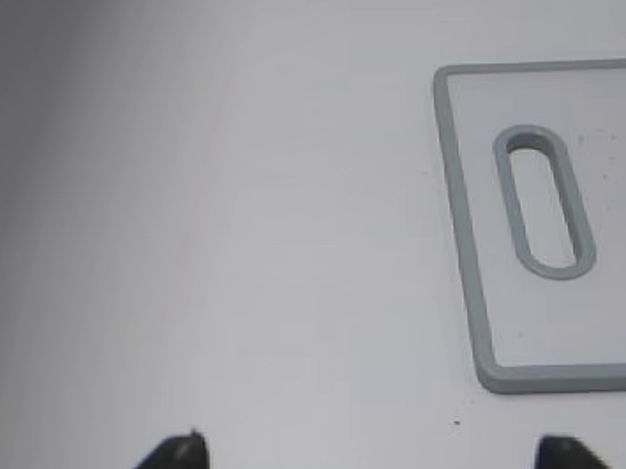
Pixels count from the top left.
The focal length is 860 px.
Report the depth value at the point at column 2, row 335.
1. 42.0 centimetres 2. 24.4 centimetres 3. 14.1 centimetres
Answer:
1
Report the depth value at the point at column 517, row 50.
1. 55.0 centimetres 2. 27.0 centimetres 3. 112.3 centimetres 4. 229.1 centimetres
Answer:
1
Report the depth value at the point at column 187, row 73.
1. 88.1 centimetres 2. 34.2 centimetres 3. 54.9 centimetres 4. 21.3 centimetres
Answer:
3
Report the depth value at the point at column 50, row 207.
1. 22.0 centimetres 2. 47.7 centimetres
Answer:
2
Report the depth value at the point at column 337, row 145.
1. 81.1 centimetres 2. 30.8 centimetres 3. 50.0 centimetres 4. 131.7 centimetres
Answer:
3
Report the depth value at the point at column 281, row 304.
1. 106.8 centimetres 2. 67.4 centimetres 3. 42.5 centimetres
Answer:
3
